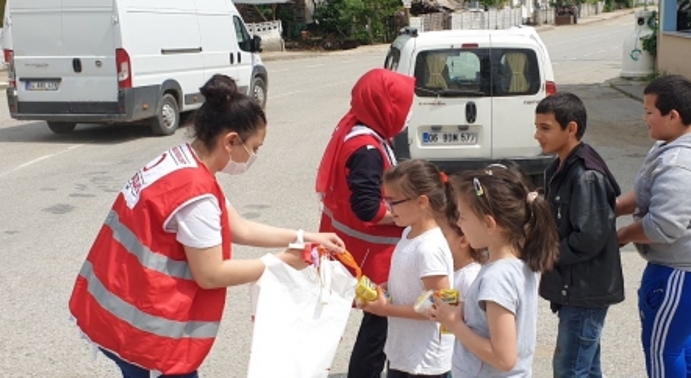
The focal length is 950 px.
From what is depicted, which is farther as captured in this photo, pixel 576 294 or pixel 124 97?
pixel 124 97

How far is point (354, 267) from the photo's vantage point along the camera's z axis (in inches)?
145

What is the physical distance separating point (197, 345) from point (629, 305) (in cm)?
421

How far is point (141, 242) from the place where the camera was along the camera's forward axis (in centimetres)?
317

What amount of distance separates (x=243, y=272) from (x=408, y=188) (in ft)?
2.73

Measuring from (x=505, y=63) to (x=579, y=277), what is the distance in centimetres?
618

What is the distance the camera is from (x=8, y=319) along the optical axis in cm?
653

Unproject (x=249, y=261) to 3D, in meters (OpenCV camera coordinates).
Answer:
(-0.33, 0.25, 3.33)

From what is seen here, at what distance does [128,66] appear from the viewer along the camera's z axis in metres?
14.5

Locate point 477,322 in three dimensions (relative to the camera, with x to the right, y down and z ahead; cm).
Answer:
(46, 47, 329)

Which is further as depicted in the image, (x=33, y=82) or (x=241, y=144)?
(x=33, y=82)

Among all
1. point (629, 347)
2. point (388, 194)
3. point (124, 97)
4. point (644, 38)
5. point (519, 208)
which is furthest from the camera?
point (644, 38)

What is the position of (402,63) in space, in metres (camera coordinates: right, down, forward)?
(0.60, -1.33, 10.07)

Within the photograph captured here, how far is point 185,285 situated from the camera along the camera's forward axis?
10.6ft

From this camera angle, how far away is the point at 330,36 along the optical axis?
46879mm

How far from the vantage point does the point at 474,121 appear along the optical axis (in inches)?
394

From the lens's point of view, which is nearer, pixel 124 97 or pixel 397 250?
pixel 397 250

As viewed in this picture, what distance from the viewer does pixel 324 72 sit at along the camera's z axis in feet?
99.1

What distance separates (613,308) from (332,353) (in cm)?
359

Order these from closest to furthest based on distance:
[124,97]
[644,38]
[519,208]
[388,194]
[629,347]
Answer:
[519,208]
[388,194]
[629,347]
[124,97]
[644,38]

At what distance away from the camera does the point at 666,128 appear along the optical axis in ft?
14.0

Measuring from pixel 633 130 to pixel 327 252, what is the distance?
42.8 ft

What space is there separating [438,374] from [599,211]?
94 centimetres
